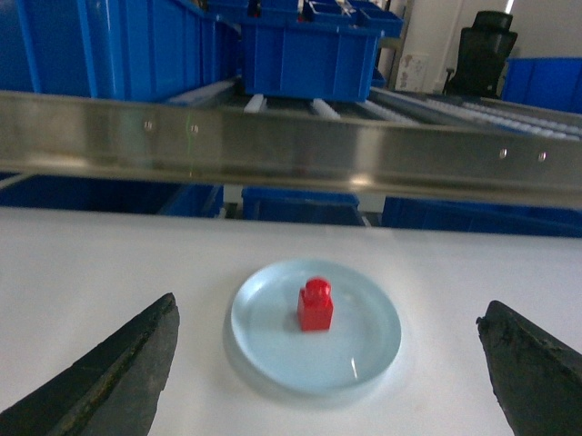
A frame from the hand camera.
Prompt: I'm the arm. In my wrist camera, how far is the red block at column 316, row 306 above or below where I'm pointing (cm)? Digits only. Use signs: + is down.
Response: 19.4

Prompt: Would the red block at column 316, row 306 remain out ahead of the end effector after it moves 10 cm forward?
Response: yep

